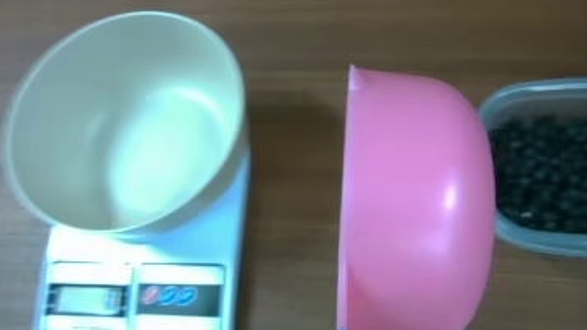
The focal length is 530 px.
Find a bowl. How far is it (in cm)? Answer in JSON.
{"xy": [123, 129], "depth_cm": 42.4}
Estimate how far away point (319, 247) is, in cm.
41.6
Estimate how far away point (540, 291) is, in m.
0.387
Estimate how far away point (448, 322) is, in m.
0.097
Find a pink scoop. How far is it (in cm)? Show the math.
Pixel: (417, 206)
Edge pixels: (343, 210), (493, 217)
Size in pixels = sqrt((493 - 343)**2 + (217 - 210)**2) = 150 px
True size ~ 2.7 cm
Distance from the camera = focal length * true size / size in pixels = 530 * 2.7 / 150 = 9.5 cm
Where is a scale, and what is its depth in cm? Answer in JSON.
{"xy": [131, 294], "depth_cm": 39.8}
